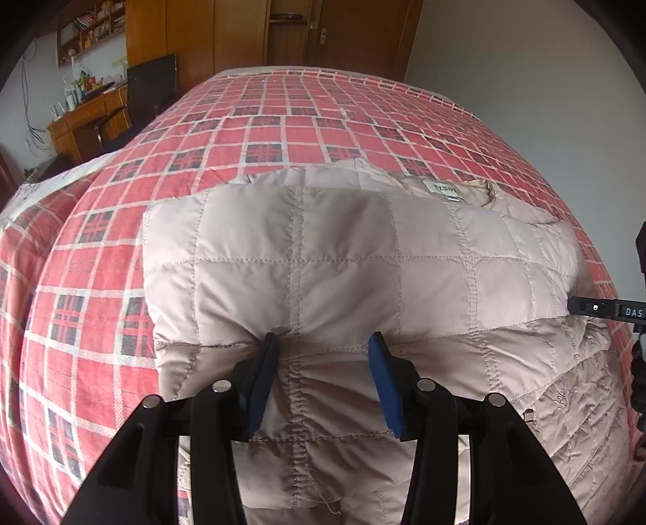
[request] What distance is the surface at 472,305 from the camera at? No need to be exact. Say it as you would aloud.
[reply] Fourteen centimetres.
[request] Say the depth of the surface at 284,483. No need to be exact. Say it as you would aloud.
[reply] Nine centimetres.
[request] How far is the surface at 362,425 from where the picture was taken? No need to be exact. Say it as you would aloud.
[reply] Ten centimetres.
